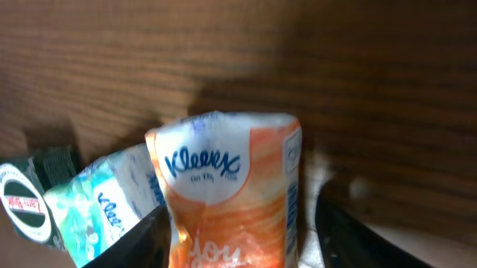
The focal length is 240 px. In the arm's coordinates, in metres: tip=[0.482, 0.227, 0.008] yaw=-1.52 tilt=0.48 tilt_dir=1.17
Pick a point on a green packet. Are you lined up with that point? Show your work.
Green packet: pixel (40, 170)
Where the gripper would land: (235, 221)
Offset right in the picture ≈ -0.124 m
Offset up in the picture ≈ 0.001 m
Picture right, in the arm's axes = (cos(yaw), sin(yaw)) = (cos(-1.52), sin(-1.52)) = (0.051, -0.999)
Picture up, in the arm's axes = (-sin(yaw), cos(yaw)) = (0.999, 0.051)
Move = offset right × picture right + offset up × picture up = -0.124 × (0.051, -0.999) + 0.001 × (0.999, 0.051) = (-0.005, 0.124) m
Goal = tip + move = (0.482, 0.227) + (-0.005, 0.124) = (0.477, 0.351) m
Distance to move = √((-0.005)² + 0.124²) = 0.124 m
Lined up (within 0.02 m)? 0.124 ≥ 0.02, so no
